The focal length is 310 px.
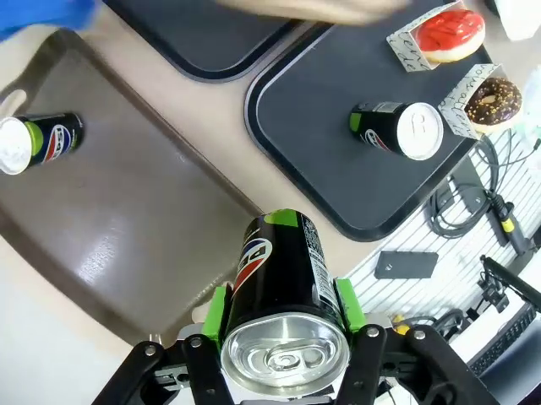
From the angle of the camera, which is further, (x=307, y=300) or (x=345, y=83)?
(x=345, y=83)

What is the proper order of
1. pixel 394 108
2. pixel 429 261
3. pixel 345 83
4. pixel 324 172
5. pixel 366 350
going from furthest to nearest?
pixel 429 261 > pixel 324 172 > pixel 345 83 > pixel 394 108 > pixel 366 350

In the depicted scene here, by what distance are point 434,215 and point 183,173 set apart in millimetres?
494

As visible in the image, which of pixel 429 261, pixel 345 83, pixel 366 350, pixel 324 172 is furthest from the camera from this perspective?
pixel 429 261

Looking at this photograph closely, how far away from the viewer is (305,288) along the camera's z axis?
0.378 ft

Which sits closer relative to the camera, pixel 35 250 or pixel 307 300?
pixel 307 300

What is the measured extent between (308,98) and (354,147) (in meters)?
0.082

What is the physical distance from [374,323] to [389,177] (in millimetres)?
308

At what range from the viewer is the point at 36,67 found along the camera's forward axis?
0.260 metres

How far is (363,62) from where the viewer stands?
325 millimetres

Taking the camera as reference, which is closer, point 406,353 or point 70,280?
point 406,353

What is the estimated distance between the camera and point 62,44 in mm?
262

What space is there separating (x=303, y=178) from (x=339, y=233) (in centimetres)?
9.4

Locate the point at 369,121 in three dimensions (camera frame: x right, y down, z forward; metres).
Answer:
(0.100, -0.085, 0.289)

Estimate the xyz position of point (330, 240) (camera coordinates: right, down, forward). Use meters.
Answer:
(0.080, 0.044, 0.402)

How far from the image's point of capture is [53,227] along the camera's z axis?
0.340m

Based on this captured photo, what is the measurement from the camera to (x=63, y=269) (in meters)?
0.363

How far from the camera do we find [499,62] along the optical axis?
1.114 ft

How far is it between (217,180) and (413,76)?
0.280 meters

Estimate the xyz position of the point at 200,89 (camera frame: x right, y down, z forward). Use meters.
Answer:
(-0.077, -0.130, 0.316)

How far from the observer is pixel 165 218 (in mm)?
358

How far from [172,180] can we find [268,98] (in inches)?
5.67

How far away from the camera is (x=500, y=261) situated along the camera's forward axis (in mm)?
677
